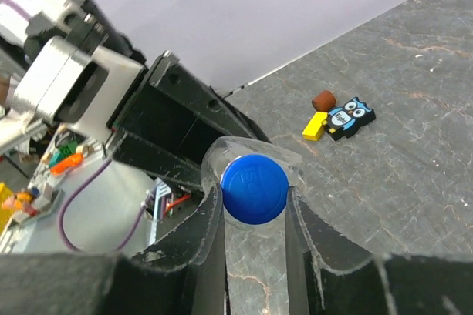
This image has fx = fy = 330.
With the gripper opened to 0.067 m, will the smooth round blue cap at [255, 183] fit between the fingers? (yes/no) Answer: yes
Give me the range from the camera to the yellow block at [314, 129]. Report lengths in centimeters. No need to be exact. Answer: 51 cm from the camera.
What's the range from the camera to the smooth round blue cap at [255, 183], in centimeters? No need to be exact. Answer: 14 cm, roughly.
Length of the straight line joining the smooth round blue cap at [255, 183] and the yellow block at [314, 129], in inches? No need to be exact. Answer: Just about 15 in.
